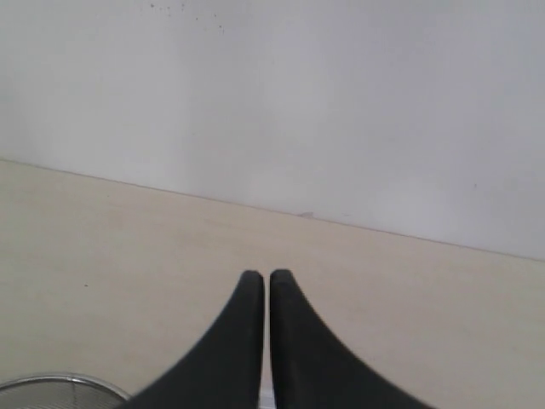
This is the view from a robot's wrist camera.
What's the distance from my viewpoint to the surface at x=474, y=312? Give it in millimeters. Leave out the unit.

506

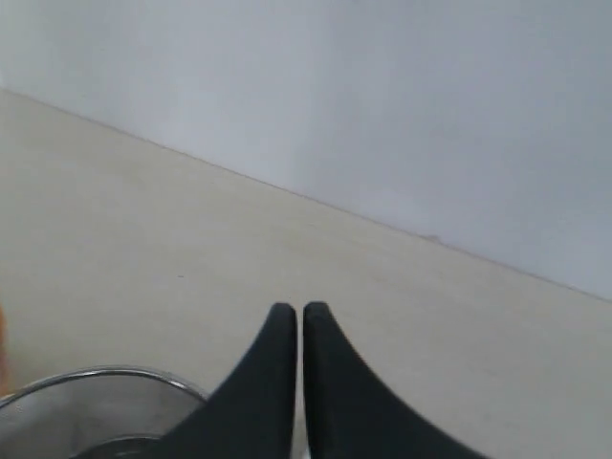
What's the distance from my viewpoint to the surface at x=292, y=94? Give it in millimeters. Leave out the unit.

606

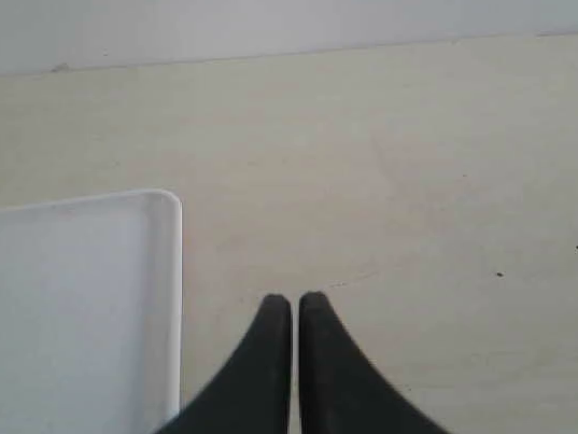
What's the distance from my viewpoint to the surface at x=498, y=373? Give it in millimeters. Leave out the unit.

297

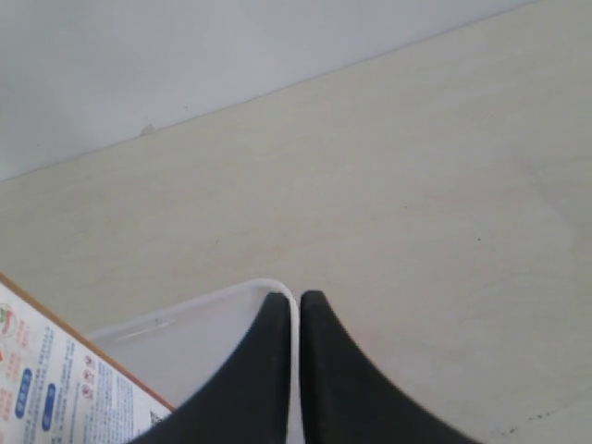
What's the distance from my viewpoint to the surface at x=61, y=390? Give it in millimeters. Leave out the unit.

163

